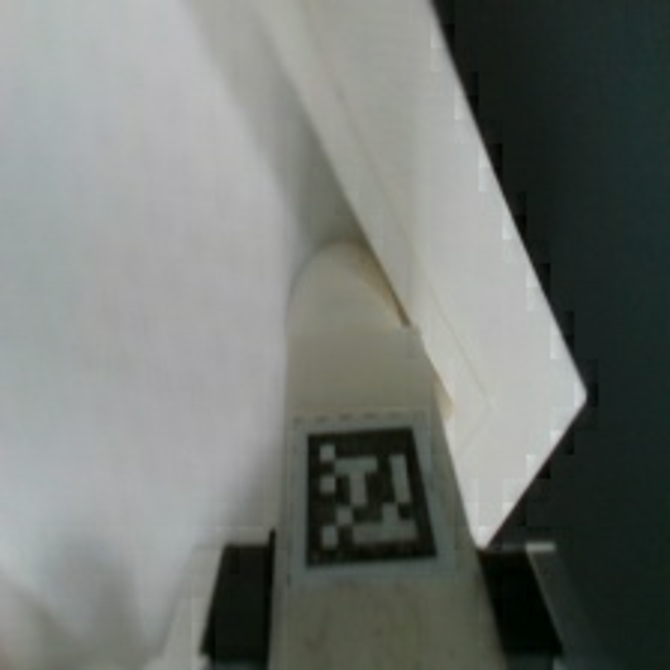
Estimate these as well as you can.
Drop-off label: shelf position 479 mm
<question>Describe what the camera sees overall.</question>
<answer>A pale gripper part with a black and white square marker on it reaches up from the bottom of the view. Its rounded tip is next to a pale, flat-sided object with a pointed corner. The left side is a blurry whitish surface, and the right side is dark.</answer>
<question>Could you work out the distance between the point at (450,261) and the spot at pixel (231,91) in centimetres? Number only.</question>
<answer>6.1</answer>
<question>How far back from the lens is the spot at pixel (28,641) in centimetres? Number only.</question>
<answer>15.5</answer>
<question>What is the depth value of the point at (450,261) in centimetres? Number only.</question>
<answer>11.4</answer>
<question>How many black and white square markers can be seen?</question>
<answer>Just one</answer>
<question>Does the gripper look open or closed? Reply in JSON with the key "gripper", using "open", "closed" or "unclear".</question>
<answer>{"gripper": "unclear"}</answer>
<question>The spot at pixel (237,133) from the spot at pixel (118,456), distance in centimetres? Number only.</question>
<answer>6.7</answer>
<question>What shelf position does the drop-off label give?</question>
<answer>The label gives a shelf position of 479 mm.</answer>
